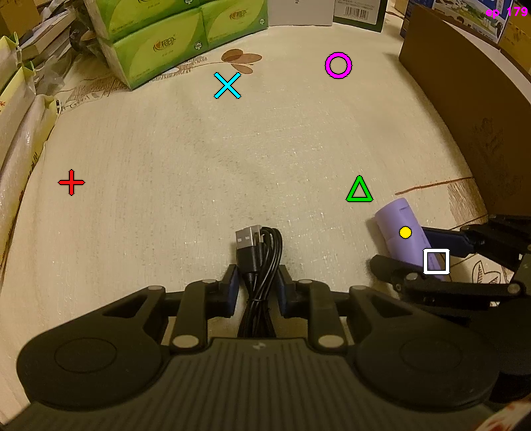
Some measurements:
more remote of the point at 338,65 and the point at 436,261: The point at 338,65
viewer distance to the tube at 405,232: 14.6 centimetres
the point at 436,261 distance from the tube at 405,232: 3.3 centimetres
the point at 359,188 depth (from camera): 19.4 centimetres
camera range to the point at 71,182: 21.2 centimetres
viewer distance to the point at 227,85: 26.8 centimetres
